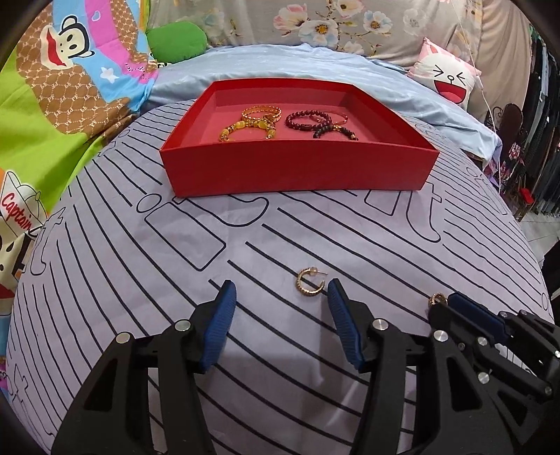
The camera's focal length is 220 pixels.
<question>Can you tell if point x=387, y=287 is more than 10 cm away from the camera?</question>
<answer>yes</answer>
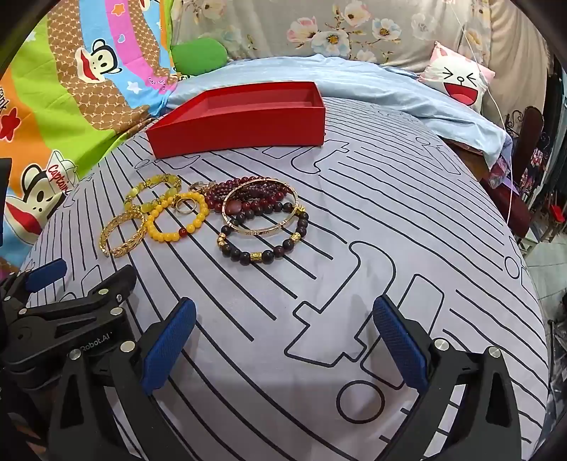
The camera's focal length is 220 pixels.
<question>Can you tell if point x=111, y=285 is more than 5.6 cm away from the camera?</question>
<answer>yes</answer>
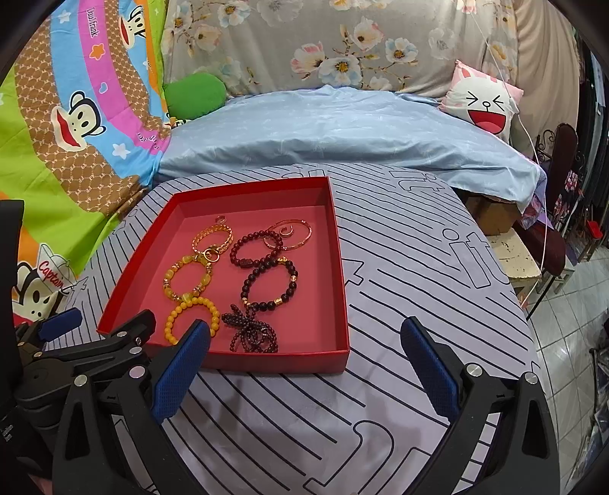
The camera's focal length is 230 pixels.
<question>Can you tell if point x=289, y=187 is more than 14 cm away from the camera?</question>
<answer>yes</answer>
